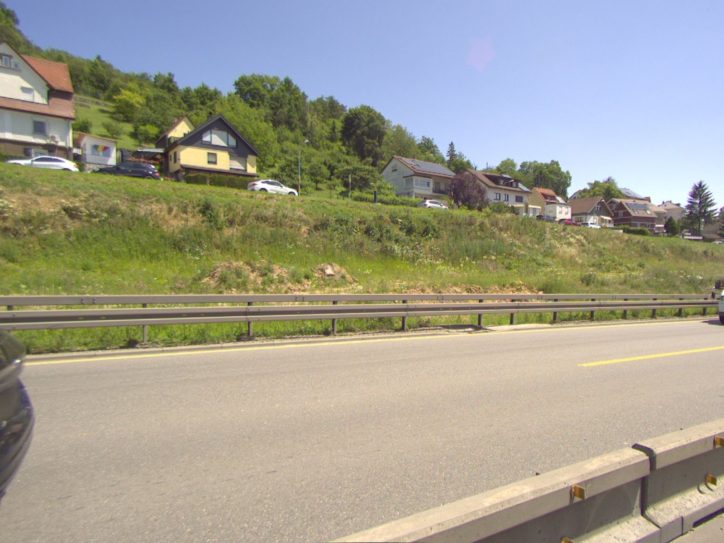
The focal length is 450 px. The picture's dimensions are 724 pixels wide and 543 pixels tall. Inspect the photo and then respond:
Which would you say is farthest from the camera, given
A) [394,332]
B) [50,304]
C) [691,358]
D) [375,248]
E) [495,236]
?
[495,236]

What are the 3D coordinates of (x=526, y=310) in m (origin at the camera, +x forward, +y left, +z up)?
(14.57, -5.46, -1.24)

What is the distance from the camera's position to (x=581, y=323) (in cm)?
1349

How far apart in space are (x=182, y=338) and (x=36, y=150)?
46.1m

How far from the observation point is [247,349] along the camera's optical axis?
8.21m

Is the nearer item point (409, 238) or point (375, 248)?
point (375, 248)

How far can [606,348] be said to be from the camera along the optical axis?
890 centimetres

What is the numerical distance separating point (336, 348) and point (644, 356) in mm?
5718

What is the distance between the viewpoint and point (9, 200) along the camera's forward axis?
23.3m

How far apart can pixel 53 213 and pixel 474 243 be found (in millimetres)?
27924

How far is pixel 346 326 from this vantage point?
35.6 ft

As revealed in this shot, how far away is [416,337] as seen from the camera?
9916 millimetres

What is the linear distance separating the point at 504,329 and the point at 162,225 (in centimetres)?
2219

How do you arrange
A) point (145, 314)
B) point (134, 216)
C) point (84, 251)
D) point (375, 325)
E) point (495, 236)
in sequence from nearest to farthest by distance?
1. point (145, 314)
2. point (375, 325)
3. point (84, 251)
4. point (134, 216)
5. point (495, 236)

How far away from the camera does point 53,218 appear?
2351 cm

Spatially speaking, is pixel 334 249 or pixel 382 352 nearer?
pixel 382 352

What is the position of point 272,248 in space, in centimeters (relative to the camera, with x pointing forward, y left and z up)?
(2715, 543, 135)

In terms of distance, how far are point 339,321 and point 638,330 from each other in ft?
27.3

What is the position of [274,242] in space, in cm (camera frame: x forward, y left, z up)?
(2760, 533, 171)

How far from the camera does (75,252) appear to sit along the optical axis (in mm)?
21742

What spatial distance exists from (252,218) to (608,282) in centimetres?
2273

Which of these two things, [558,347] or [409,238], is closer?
[558,347]

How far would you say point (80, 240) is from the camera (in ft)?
73.7
